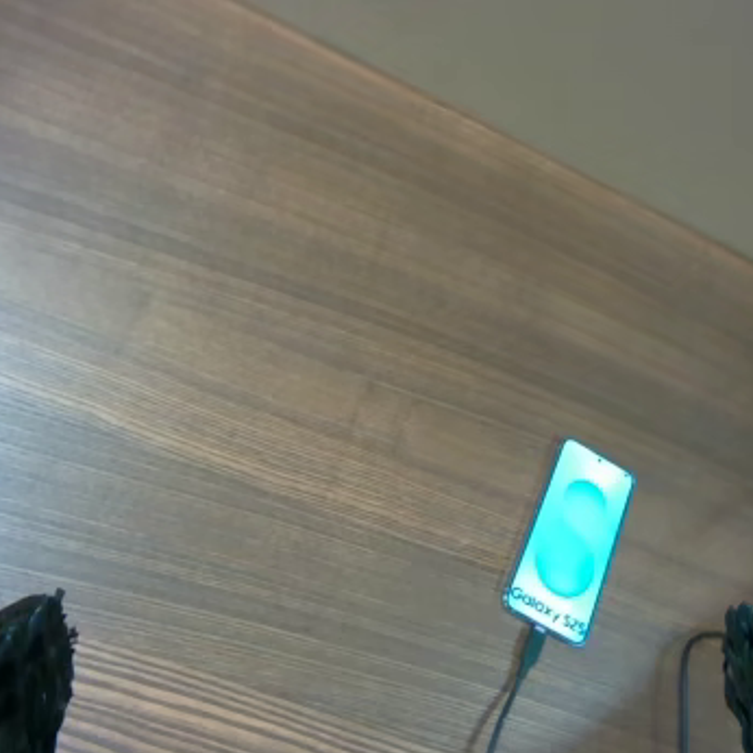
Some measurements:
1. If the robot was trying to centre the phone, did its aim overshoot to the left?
yes
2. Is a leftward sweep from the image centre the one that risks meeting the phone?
no
